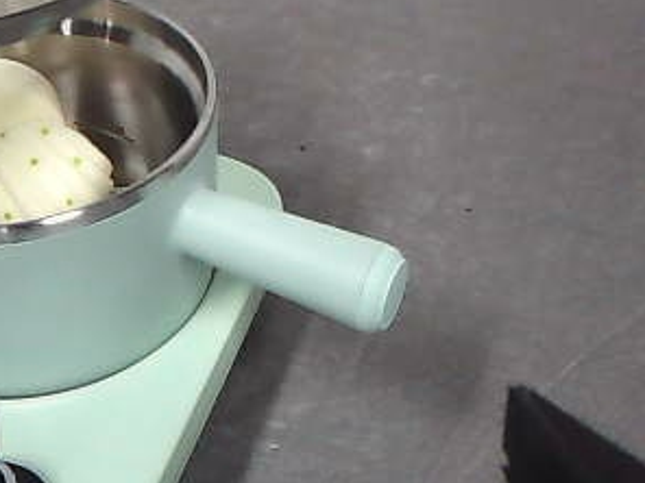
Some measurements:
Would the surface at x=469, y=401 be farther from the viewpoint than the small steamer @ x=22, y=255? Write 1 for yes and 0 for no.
1

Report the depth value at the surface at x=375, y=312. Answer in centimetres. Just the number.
33.4

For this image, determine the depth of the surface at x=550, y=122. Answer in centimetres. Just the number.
60.6

